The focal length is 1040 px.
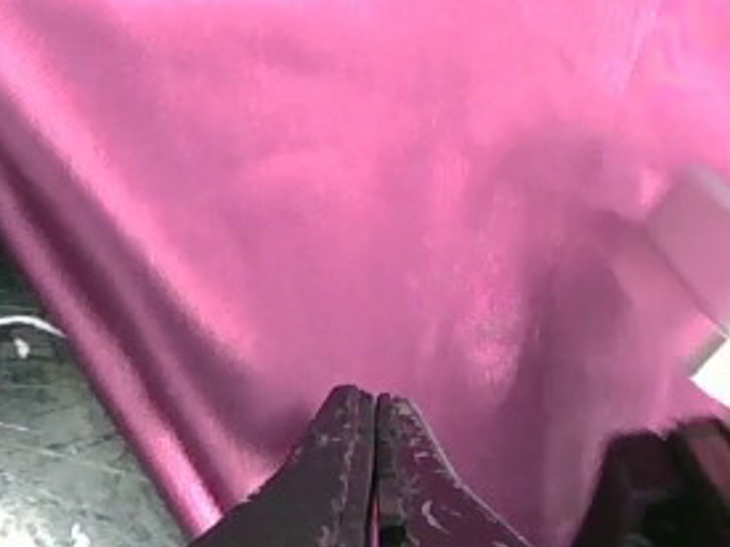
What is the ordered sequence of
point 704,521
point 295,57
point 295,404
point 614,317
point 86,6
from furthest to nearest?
point 614,317
point 704,521
point 295,404
point 295,57
point 86,6

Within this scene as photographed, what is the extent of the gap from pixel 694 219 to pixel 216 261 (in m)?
0.082

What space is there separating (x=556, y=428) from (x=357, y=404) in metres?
0.098

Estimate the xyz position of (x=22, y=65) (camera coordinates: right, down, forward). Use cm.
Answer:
(-3.9, -2.4, 12.0)

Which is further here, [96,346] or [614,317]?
[614,317]

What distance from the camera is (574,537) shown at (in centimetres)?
21.7

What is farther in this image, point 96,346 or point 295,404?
point 295,404

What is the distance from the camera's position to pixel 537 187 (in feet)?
0.638

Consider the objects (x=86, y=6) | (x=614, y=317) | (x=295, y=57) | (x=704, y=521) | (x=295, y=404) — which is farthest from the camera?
(x=614, y=317)

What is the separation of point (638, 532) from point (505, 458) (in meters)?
0.034

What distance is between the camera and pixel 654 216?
187 mm

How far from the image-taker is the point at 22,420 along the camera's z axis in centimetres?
14.1

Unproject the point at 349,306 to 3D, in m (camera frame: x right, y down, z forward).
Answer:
(-0.003, 0.006, 0.172)

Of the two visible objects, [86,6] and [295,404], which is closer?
[86,6]

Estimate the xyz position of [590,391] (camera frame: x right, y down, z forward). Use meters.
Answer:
(0.049, 0.026, 0.222)

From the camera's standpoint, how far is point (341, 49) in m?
0.152

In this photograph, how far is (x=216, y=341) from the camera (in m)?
0.152

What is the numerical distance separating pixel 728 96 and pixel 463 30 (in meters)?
0.089

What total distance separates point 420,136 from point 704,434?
3.41 inches

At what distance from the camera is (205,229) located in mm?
146

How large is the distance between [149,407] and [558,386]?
0.101 meters

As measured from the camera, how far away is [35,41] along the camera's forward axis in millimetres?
120

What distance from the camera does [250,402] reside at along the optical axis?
160 mm
